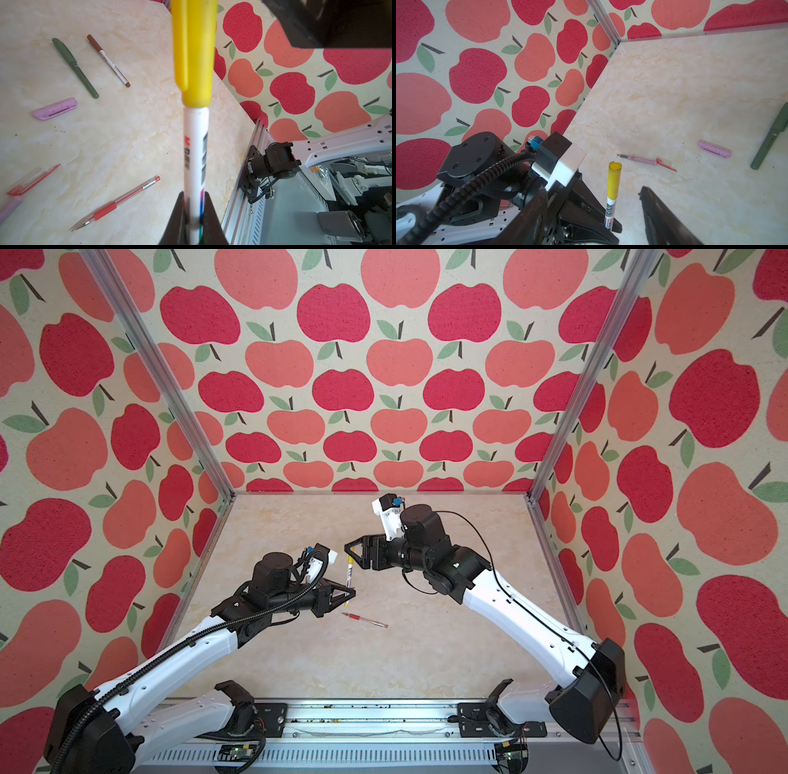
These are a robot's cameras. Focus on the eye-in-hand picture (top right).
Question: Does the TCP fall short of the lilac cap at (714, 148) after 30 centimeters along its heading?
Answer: no

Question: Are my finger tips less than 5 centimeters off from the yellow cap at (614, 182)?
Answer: yes

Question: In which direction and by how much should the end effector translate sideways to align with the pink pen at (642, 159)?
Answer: right 14.1 centimeters

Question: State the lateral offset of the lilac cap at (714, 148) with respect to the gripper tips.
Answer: right 26.5 centimeters

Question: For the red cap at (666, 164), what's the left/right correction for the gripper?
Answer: right 18.9 centimeters

